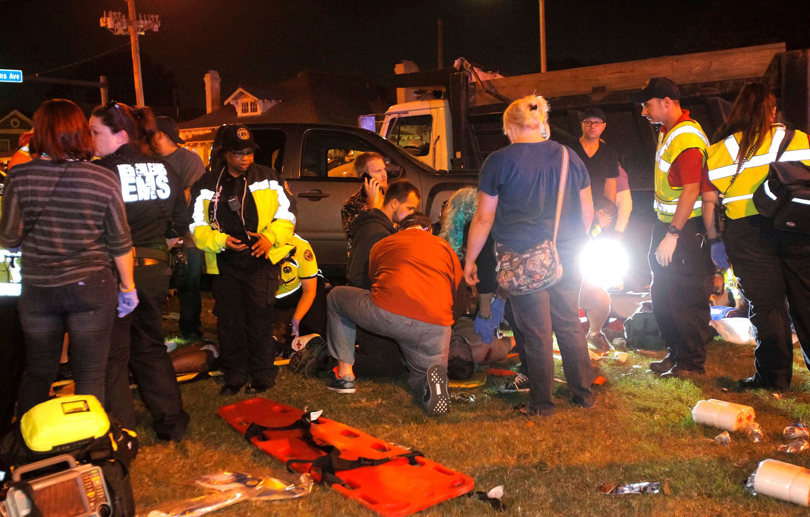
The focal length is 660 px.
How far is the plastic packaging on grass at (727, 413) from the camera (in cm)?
377.1
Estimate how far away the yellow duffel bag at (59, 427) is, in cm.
278.5
